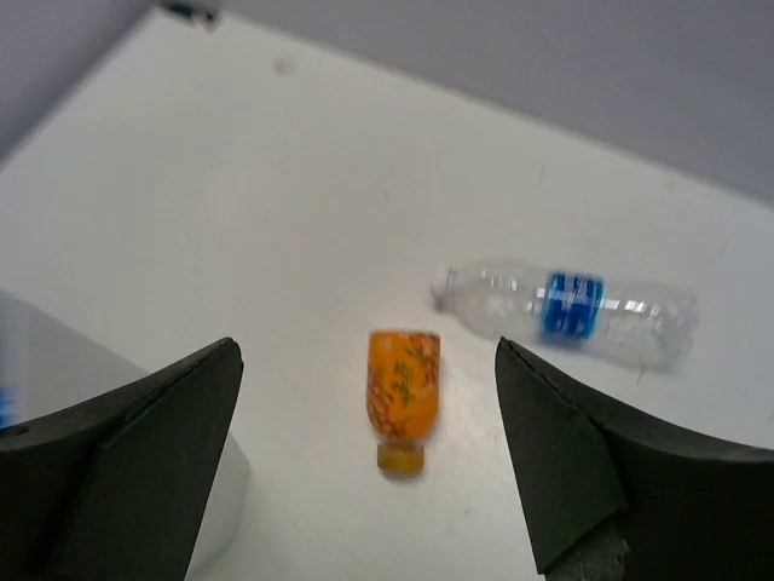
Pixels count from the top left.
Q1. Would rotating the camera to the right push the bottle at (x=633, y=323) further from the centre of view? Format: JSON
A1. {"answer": "no"}

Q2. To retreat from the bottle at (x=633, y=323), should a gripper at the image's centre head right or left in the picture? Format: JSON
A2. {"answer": "left"}

